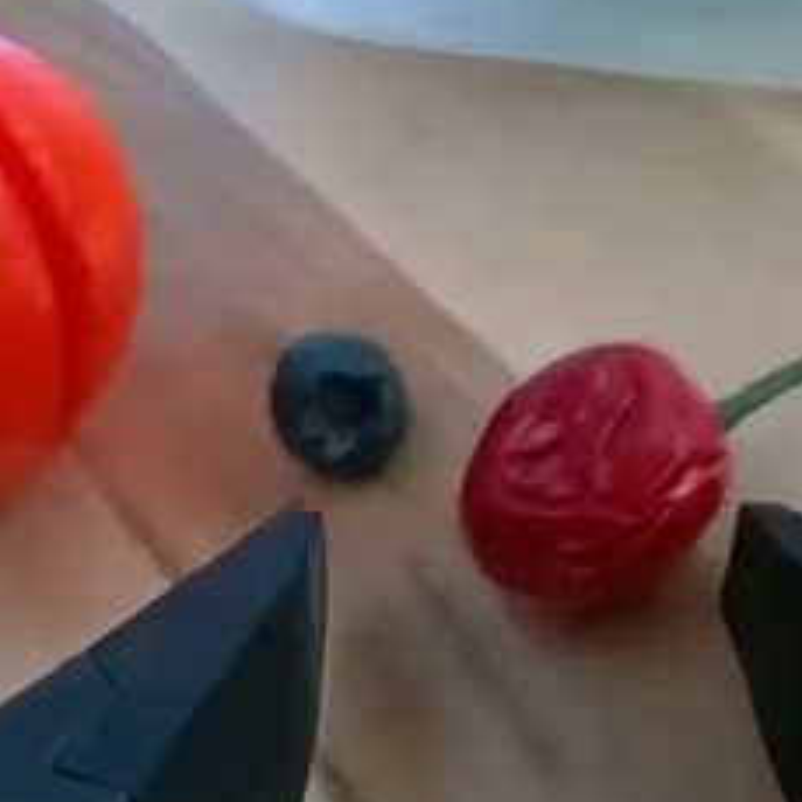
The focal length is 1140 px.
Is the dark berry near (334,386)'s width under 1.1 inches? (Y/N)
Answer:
Y
